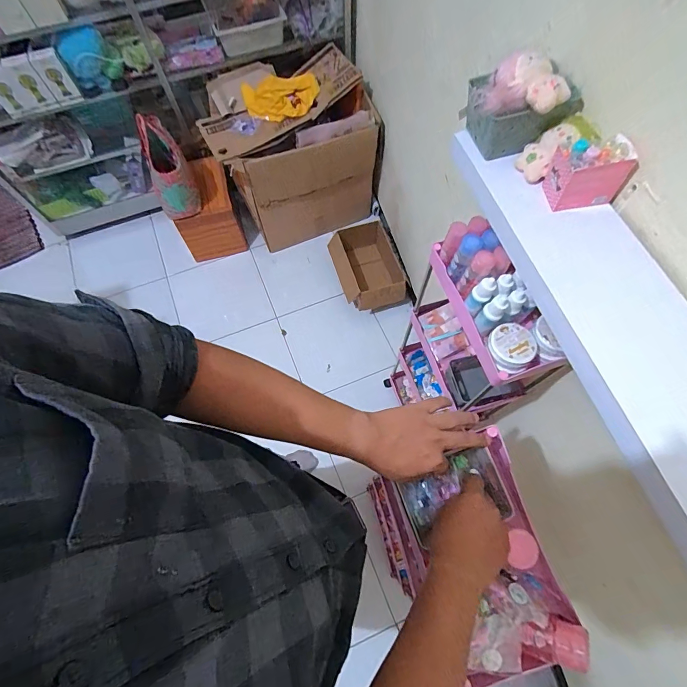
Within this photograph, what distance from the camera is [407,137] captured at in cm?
164.3

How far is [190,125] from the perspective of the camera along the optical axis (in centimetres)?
155.0

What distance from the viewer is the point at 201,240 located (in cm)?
164.3

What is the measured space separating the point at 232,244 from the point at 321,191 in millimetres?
471

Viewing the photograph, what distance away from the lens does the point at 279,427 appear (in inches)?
16.98

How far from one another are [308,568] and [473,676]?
336 millimetres

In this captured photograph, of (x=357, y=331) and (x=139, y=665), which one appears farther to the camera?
(x=357, y=331)

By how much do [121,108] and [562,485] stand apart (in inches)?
72.81

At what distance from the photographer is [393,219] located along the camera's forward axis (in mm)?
1745

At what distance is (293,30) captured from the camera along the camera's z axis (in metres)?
1.430

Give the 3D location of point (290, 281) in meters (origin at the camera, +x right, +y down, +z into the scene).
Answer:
(-0.264, -0.307, 1.896)

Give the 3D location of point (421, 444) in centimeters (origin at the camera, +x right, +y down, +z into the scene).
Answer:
(9.6, 12.5, 47.2)

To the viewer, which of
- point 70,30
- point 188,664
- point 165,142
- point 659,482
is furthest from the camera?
point 165,142

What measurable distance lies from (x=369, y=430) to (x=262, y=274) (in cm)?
154.5

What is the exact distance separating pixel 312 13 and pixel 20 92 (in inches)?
39.74

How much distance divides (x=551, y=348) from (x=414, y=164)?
1.268 metres

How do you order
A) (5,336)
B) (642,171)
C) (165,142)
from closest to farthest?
(5,336), (642,171), (165,142)

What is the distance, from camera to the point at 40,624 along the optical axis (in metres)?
0.162

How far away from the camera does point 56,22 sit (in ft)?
3.469

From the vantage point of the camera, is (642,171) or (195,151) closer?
(642,171)

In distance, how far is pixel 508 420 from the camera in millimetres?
1036

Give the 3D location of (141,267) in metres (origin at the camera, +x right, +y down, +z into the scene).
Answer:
(-1.031, -0.386, 1.953)

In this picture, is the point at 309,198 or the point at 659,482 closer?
the point at 659,482
